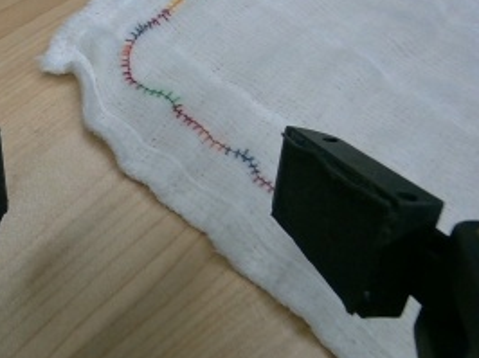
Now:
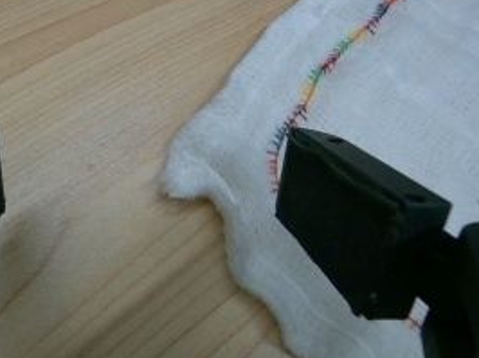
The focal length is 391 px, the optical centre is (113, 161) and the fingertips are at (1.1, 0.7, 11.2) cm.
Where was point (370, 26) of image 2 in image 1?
out of view
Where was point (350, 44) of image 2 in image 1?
out of view
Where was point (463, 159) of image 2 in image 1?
[343, 84]
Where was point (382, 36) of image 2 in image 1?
out of view
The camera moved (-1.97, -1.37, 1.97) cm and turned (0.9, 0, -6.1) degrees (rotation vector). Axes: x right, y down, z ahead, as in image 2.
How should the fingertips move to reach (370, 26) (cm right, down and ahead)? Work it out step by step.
In image 1: out of view, so can't triangulate
Estimated depth ~ 16.0 cm
Right of the camera = (x - centre x) * depth / focal length = (370 - 113) * 16.0 / 391 = 10.5 cm
Down from the camera = (y - centre y) * depth / focal length = (26 - 161) * 16.0 / 391 = -5.5 cm
From the fingertips = (right, down, depth) - fingertips = (10.5, -5.5, 16.0) - (1.1, 0.7, 11.2) = (9.4, -6.2, 4.8) cm
Between the fingers? no
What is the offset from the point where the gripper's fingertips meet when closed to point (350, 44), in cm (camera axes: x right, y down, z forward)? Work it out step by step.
In image 1: out of view, so can't triangulate
Estimated depth ~ 15.4 cm
Right of the camera = (x - centre x) * depth / focal length = (350 - 113) * 15.4 / 391 = 9.3 cm
Down from the camera = (y - centre y) * depth / focal length = (44 - 161) * 15.4 / 391 = -4.6 cm
From the fingertips = (right, down, depth) - fingertips = (9.3, -4.6, 15.4) - (1.1, 0.7, 11.2) = (8.2, -5.3, 4.2) cm
Between the fingers? no
